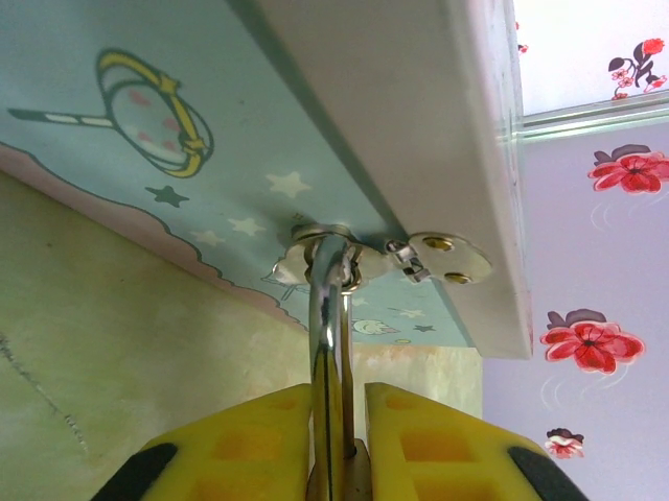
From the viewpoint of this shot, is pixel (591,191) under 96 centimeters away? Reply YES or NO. YES
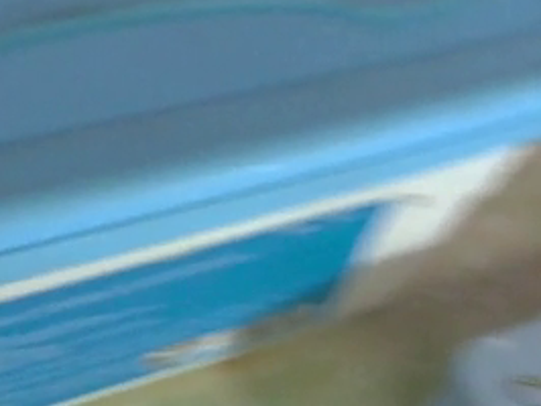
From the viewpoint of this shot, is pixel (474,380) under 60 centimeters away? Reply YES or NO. YES
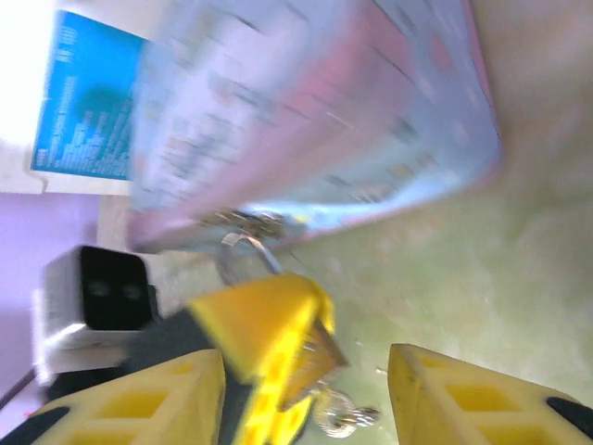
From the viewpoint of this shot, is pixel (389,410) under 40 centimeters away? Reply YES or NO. YES
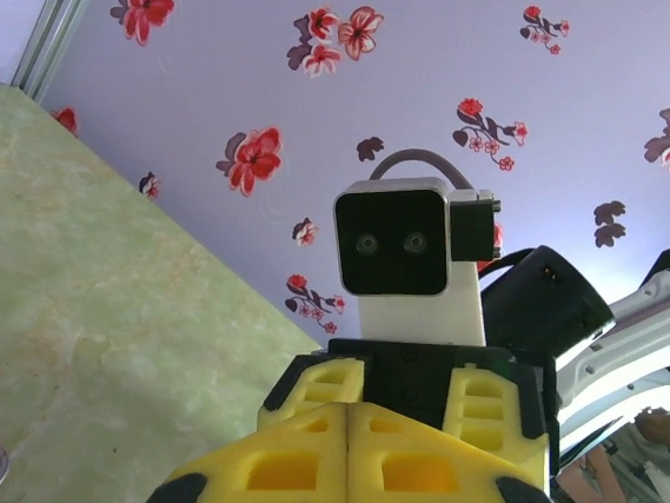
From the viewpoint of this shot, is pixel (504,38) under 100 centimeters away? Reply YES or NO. YES
